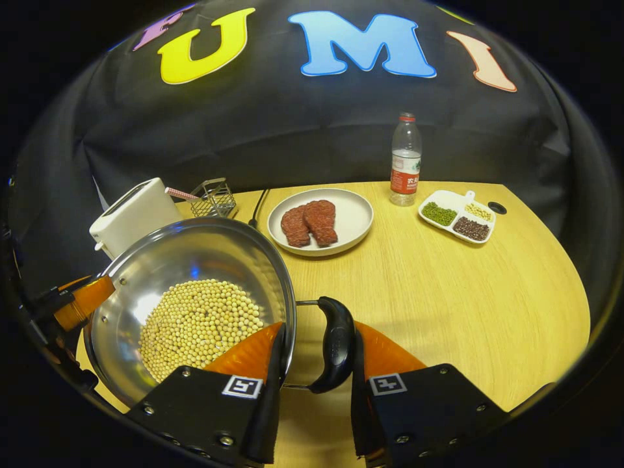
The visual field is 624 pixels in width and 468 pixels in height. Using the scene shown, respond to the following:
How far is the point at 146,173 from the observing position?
540 mm

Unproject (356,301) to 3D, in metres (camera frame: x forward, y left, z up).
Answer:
(0.275, -0.063, -0.108)

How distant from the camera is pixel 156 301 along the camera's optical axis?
0.214 metres

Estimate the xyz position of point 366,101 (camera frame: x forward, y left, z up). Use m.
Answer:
(0.398, -0.133, 0.365)

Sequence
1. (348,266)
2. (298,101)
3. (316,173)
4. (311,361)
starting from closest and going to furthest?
1. (311,361)
2. (348,266)
3. (298,101)
4. (316,173)

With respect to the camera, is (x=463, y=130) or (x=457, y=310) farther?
(x=463, y=130)

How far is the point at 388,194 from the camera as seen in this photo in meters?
0.489

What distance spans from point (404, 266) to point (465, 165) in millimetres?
432

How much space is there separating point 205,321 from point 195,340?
3.0 cm

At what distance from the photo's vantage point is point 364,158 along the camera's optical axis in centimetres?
51.3

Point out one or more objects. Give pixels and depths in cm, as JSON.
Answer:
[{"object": "worktop", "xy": [452, 292], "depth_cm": 24.6}]

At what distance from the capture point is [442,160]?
18.11 inches

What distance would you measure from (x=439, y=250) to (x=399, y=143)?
0.246 m

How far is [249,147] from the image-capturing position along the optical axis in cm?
50.6

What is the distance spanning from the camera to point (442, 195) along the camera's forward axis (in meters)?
0.416

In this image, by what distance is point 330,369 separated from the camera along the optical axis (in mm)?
90

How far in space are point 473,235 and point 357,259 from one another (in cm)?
23.3

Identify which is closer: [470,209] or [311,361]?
[311,361]
